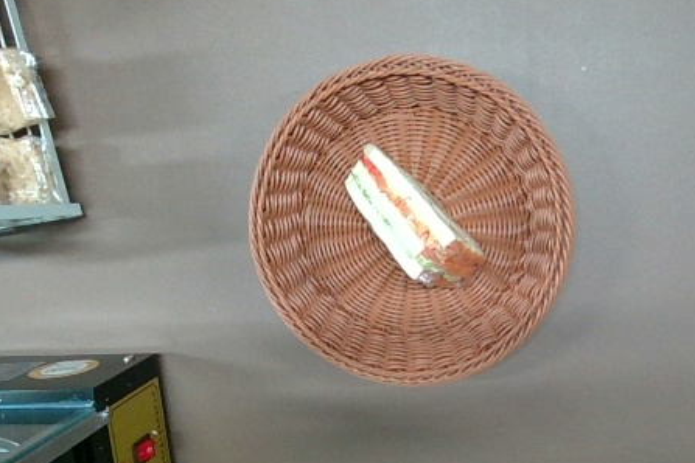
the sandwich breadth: 2.1in
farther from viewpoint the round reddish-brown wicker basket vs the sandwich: the round reddish-brown wicker basket
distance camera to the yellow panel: 23.4in
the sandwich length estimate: 5.6in
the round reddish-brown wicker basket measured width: 11.4in
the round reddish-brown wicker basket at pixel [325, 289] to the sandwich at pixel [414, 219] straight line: 6.1in
